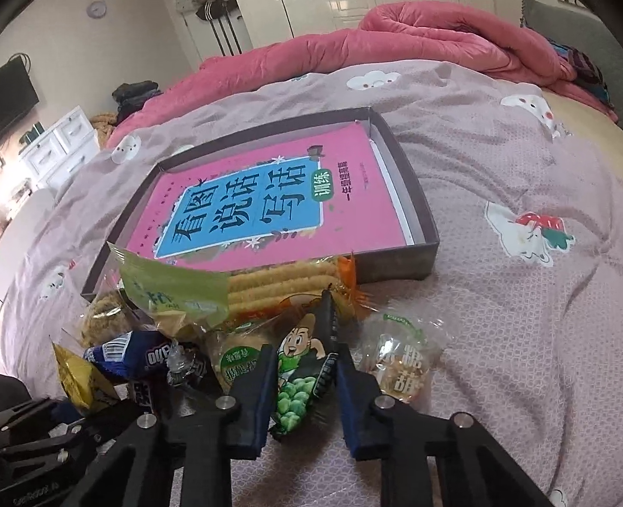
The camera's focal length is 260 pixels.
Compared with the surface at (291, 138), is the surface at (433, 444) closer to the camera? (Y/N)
Y
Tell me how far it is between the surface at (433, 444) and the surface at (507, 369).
approx. 7.8cm
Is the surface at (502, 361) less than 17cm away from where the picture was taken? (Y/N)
Y
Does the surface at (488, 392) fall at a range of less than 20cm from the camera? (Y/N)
Y
